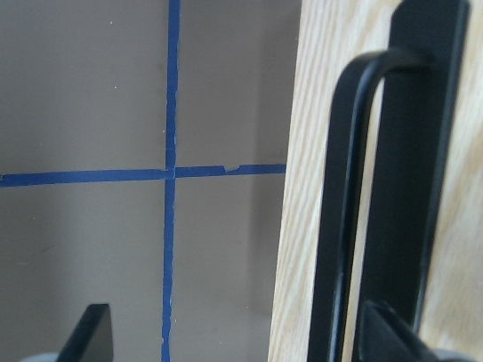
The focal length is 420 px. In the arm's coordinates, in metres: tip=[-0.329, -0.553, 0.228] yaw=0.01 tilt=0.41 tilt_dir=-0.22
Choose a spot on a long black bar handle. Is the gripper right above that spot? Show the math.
Long black bar handle: at (355, 89)
Going straight down, the gripper lands at: (122, 187)
Error right in the image ≈ 0.027 m
Error up in the image ≈ 0.082 m
Image right, in the arm's axes = (cos(yaw), sin(yaw)) = (cos(0.01), sin(0.01)) = (1.000, 0.010)
Image up, in the arm's axes = (-sin(yaw), cos(yaw)) = (-0.010, 1.000)
Move = error right * image right + error up * image up = 0.027 * (1.000, 0.010) + 0.082 * (-0.010, 1.000) = (0.026, 0.082) m
Goal = tip + move = (-0.329, -0.553) + (0.026, 0.082) = (-0.303, -0.471) m
Length of the move = sqrt(0.026^2 + 0.082^2) = 0.086 m
Lined up (within 0.02 m)? 0.086 >= 0.02, so no
